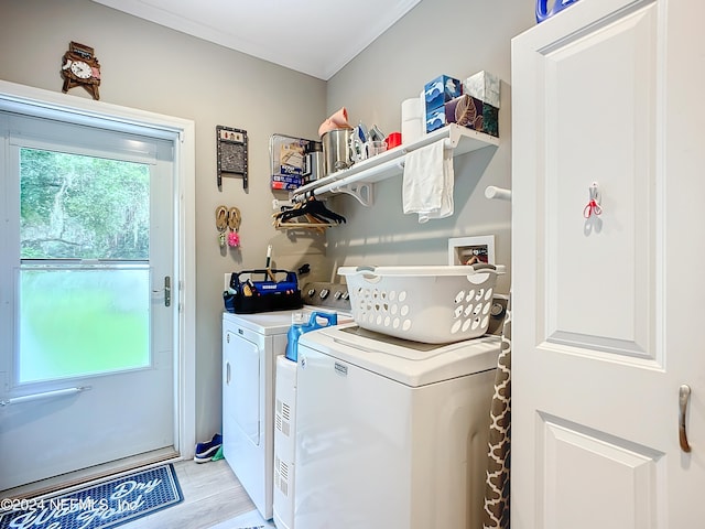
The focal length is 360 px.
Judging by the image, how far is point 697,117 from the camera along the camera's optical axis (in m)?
0.63

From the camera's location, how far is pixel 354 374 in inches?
42.0

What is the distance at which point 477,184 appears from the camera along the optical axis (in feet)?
5.39

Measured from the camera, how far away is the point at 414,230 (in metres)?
1.98

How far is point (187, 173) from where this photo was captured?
2.21 m

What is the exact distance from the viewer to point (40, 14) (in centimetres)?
183

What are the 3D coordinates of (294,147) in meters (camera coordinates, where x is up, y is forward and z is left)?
(0.85, 2.60, 0.42)

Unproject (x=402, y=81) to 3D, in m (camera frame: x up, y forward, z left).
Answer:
(1.06, 2.07, -0.29)

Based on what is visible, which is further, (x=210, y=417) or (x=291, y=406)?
(x=210, y=417)

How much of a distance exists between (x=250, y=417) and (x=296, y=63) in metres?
2.37

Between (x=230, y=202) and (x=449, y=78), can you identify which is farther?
(x=230, y=202)

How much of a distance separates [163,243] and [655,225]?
7.96 feet

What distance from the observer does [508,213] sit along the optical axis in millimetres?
1492

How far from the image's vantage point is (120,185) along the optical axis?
219cm

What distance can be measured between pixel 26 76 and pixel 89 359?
1.53 meters

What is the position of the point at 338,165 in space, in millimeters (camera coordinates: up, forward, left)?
(580, 2109, 81)

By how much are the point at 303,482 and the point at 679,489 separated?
3.58 feet

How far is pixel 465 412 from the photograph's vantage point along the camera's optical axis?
1003 mm

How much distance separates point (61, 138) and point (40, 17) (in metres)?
0.59

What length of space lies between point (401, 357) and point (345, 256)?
1.58 m

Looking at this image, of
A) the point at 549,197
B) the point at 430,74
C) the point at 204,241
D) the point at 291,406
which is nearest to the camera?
the point at 549,197

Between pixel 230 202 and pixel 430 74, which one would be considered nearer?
pixel 430 74

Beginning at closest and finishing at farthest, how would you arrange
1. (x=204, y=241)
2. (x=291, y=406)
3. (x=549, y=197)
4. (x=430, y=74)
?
(x=549, y=197)
(x=291, y=406)
(x=430, y=74)
(x=204, y=241)
